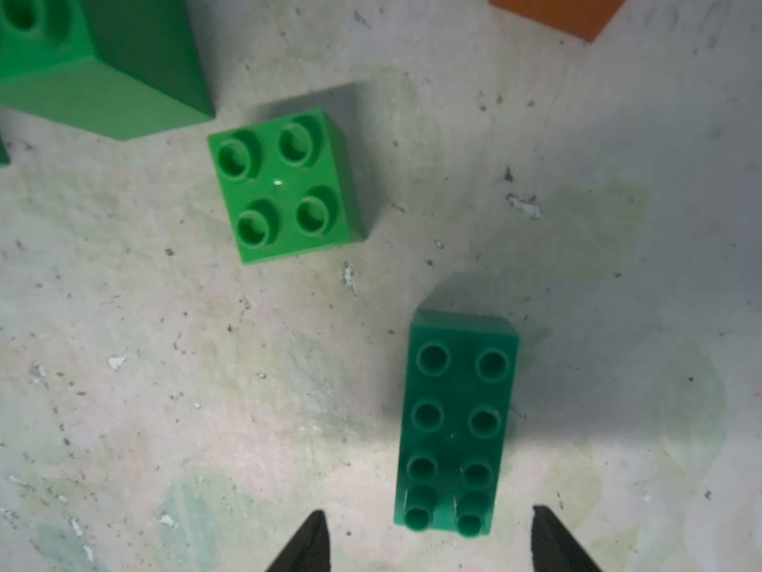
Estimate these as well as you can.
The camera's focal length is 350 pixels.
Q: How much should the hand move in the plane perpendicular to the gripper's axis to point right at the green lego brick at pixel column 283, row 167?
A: Left 3.7 cm, up 8.0 cm.
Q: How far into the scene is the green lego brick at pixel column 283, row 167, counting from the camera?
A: Around 9.2 cm.
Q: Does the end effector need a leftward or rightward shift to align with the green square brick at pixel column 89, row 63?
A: Left.
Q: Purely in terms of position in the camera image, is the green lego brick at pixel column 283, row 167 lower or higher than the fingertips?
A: Higher.
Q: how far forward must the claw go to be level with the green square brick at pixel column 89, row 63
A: Around 3.1 cm.
